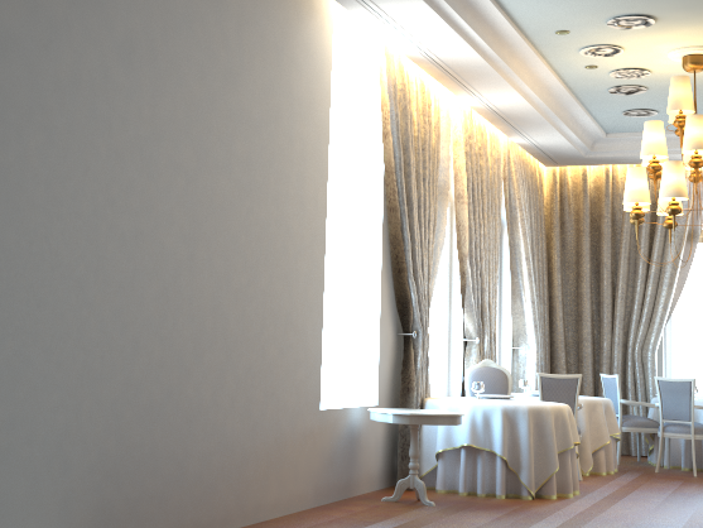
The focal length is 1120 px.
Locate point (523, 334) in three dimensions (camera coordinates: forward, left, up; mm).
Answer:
(15409, -2308, -933)

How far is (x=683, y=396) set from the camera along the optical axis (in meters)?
13.4

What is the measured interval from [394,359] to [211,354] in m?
3.72

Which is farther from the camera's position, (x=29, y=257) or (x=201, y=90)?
(x=201, y=90)

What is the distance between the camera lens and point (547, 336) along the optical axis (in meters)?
16.2

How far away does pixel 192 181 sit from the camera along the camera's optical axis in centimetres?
725

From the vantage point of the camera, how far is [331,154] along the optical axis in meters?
10.9

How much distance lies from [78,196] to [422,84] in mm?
5997

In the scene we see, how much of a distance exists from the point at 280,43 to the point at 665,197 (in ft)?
14.1

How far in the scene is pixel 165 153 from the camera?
22.8 feet

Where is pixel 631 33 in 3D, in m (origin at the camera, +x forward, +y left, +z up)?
(10.61, -2.64, 2.18)

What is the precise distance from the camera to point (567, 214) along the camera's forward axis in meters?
16.6

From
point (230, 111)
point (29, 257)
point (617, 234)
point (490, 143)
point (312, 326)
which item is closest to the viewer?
point (29, 257)

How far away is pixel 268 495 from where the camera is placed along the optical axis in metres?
8.35

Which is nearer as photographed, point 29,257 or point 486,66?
point 29,257

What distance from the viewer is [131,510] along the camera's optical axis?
21.7ft

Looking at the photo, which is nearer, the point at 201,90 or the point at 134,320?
the point at 134,320

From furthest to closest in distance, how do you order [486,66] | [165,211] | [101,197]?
[486,66] → [165,211] → [101,197]

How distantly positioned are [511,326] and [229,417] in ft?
27.2

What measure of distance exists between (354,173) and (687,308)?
13.4 meters

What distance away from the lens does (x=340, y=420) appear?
9668mm

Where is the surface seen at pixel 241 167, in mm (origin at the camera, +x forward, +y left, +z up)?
(7916, 782, 687)

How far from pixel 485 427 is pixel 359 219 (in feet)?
7.37
